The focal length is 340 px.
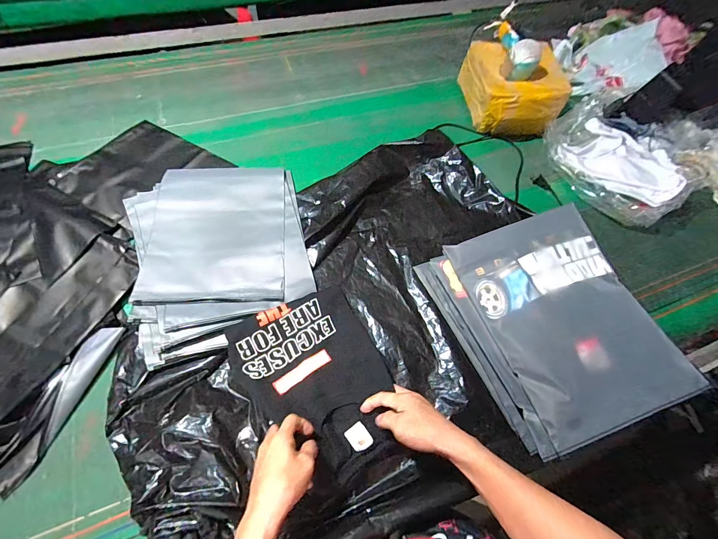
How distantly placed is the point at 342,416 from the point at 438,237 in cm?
40.7

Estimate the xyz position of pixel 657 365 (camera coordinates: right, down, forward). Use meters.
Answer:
(0.430, 0.138, 0.488)

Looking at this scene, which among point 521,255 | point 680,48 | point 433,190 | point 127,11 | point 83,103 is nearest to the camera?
point 521,255

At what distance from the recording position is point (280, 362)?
560 millimetres

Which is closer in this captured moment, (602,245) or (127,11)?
(602,245)

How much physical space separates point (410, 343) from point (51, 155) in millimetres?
906

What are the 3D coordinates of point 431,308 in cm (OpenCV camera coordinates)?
(13.8, 7.6, 65.0)

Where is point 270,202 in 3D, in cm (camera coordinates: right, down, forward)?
(-19.1, -14.3, 74.6)

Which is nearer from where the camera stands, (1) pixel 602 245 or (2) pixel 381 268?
(2) pixel 381 268

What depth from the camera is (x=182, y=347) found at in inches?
21.86

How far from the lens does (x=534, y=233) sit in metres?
0.56

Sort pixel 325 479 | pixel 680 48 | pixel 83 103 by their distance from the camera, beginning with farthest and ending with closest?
pixel 680 48 > pixel 83 103 > pixel 325 479

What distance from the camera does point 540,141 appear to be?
2.967ft

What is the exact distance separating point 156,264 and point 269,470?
17.32 inches

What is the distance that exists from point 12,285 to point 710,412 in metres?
2.66

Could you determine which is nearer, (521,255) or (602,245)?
(521,255)

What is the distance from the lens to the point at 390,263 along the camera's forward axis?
0.70 m

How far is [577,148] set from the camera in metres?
0.87

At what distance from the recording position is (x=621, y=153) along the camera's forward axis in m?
0.85

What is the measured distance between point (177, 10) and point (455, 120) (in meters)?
1.40

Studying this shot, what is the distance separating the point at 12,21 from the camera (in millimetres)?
1354

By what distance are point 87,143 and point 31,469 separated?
70.3 cm

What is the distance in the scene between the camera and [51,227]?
66.6 cm
